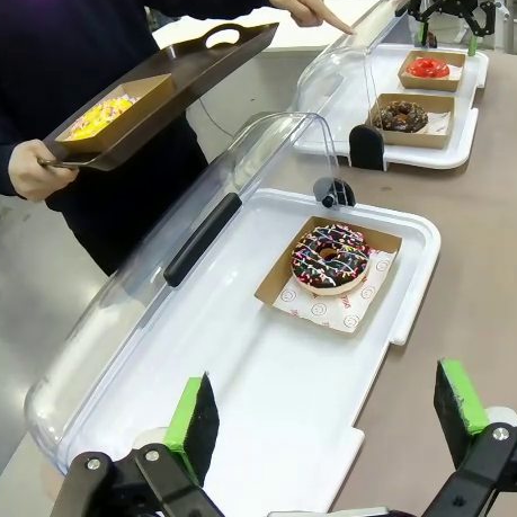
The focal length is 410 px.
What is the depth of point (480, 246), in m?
0.494
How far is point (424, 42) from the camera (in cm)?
84.9
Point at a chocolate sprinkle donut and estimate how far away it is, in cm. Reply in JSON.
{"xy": [399, 116], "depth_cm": 66.2}
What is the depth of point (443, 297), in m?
0.456
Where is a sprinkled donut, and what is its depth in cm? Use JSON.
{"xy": [329, 264], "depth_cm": 46.9}
